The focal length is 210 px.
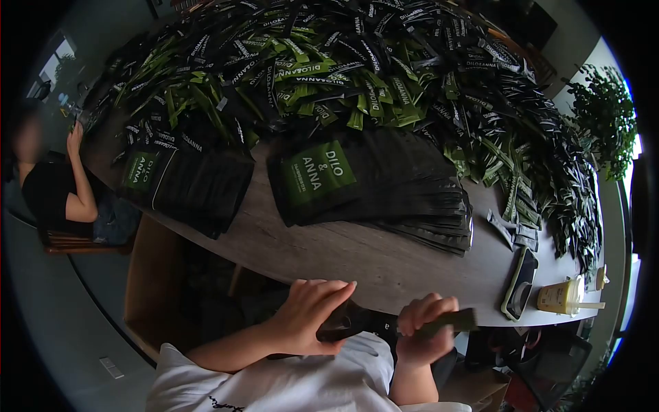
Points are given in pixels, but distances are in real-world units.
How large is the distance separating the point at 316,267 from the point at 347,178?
13.1cm

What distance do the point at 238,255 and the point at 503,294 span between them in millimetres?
482

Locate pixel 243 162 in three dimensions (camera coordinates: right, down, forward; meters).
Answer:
(-0.132, -0.068, 0.315)

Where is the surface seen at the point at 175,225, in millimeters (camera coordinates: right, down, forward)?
(-252, 34, 285)

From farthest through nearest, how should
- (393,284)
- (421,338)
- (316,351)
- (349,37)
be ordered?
1. (349,37)
2. (393,284)
3. (316,351)
4. (421,338)

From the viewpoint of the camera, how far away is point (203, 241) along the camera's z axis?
289 millimetres

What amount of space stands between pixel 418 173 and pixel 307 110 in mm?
202

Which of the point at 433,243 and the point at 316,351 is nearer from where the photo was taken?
the point at 316,351

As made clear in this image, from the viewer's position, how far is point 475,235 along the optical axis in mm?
296

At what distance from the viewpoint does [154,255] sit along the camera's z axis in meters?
0.785

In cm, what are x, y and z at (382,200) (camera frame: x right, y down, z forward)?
(7.8, -0.6, 28.4)

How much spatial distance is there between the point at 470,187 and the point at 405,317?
0.281 metres

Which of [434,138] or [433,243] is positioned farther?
[434,138]

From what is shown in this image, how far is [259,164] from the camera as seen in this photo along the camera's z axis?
1.073 feet

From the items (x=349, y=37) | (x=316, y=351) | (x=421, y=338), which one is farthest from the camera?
(x=349, y=37)

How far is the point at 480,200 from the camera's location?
1.070 feet

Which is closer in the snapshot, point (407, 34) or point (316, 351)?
point (316, 351)

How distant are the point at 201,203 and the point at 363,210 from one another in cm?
24.1

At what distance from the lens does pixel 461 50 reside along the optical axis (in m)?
0.333

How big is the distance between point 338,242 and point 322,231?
0.028 meters

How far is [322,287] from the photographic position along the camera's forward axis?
228 mm

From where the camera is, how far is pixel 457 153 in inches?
12.43

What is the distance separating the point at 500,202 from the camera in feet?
1.064
